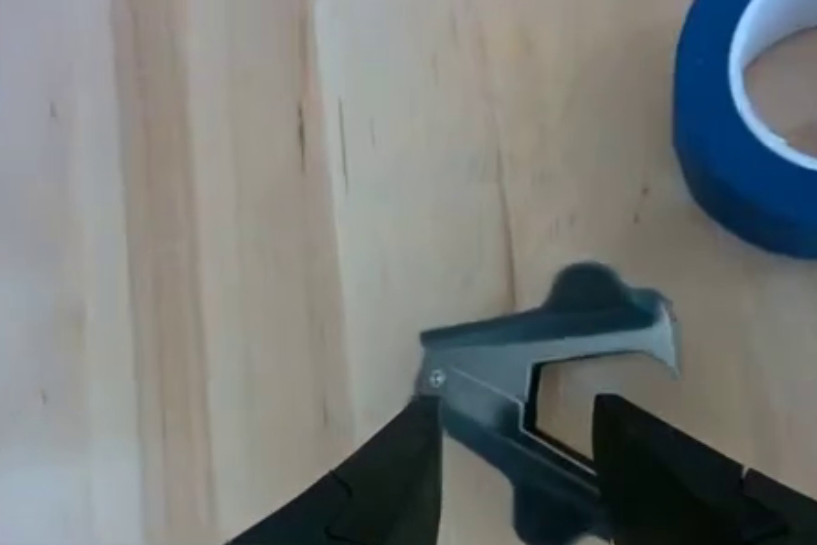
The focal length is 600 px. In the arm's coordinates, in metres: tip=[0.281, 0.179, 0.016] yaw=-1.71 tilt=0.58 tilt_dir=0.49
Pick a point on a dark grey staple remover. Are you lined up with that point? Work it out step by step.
Dark grey staple remover: pixel (488, 381)
Going straight down, the gripper lands at: (541, 425)
Offset right in the image ≈ -0.011 m
Offset up in the image ≈ 0.009 m
Image right, in the arm's axes = (cos(yaw), sin(yaw)) = (cos(-1.71), sin(-1.71)) = (-0.139, -0.990)
Image up, in the arm's axes = (-sin(yaw), cos(yaw)) = (0.990, -0.139)
Move = offset right · image right + offset up · image up = -0.011 · (-0.139, -0.990) + 0.009 · (0.990, -0.139) = (0.010, 0.010) m
Target = tip + move = (0.281, 0.179) + (0.010, 0.010) = (0.291, 0.189) m
Distance to move = √(0.010² + 0.010²) = 0.014 m
Lined up (within 0.02 m)? 0.014 < 0.02, so yes
